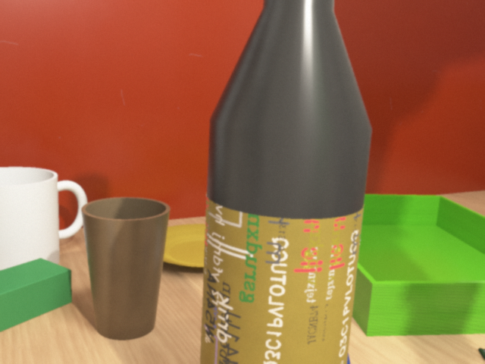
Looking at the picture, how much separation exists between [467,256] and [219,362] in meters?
0.47

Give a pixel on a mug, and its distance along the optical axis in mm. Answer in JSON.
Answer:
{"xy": [32, 215], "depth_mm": 488}

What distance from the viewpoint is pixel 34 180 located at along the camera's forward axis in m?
0.55

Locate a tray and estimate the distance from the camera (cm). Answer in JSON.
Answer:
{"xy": [420, 254], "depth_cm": 61.6}

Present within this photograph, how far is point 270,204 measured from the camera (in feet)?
0.69

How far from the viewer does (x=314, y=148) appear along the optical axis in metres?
0.20

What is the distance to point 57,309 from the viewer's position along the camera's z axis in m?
0.44

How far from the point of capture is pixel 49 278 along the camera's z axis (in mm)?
426

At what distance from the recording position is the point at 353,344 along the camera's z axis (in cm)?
40.6

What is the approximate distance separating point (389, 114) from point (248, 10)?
313 millimetres

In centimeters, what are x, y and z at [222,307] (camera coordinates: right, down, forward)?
(-0.9, 5.7, 23.2)

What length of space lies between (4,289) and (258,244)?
0.894 feet

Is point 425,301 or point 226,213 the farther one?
point 425,301

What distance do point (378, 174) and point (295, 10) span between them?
27.49 inches

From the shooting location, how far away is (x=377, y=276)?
0.54 m

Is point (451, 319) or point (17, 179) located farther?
point (17, 179)

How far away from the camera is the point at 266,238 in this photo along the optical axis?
214 millimetres

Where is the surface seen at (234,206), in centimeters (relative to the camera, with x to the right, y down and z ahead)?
(-0.3, 1.1, 21.8)

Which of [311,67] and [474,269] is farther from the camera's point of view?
[474,269]
